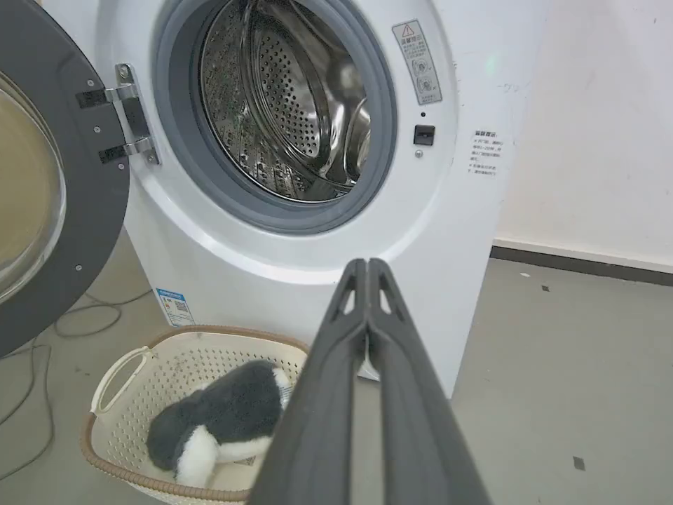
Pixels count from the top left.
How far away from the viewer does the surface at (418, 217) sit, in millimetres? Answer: 439 millimetres.
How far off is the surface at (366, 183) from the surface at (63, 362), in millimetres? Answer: 778 millimetres.
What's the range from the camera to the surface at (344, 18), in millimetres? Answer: 345 millimetres.
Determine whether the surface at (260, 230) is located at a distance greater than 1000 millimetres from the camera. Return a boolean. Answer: False
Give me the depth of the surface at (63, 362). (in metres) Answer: 0.762 metres.
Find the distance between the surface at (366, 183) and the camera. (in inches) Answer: 17.3 inches.
